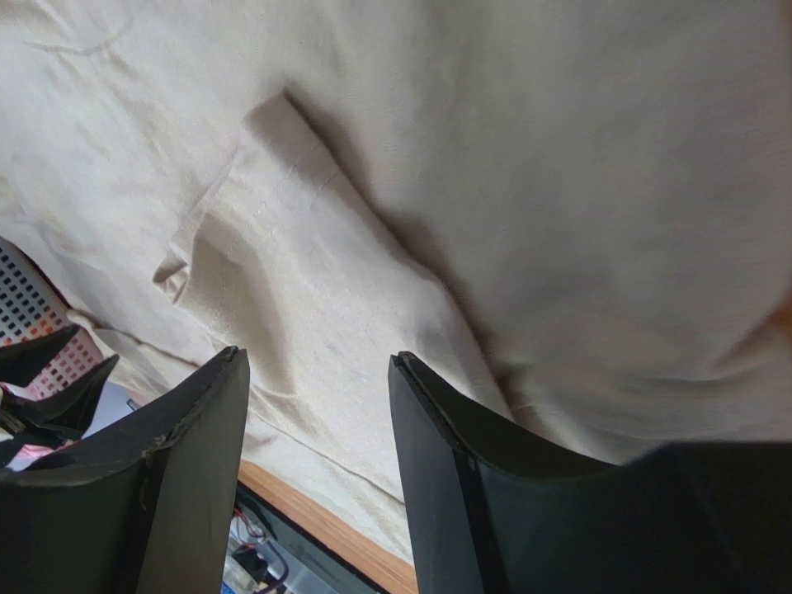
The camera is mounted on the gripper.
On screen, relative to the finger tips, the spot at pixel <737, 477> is lower.
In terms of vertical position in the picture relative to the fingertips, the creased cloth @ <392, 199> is further up.
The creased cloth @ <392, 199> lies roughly 1.9 in from the fingertips.
